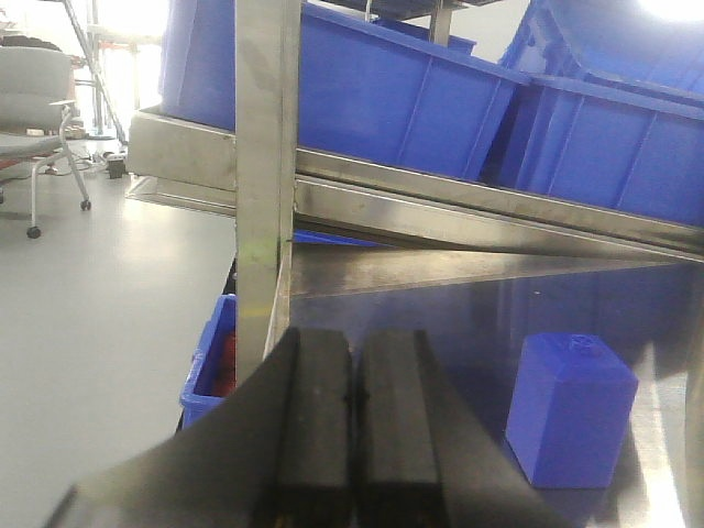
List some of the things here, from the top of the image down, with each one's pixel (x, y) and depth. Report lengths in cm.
1. blue plastic bin: [604, 42], 91.8 cm
2. blue box: [198, 73], 64.6 cm
3. gray chair: [34, 83], 252.5 cm
4. blue plastic bin: [373, 92], 68.7 cm
5. blue plastic bin: [589, 143], 68.4 cm
6. blue box: [573, 398], 28.1 cm
7. blue plastic bin: [196, 398], 79.5 cm

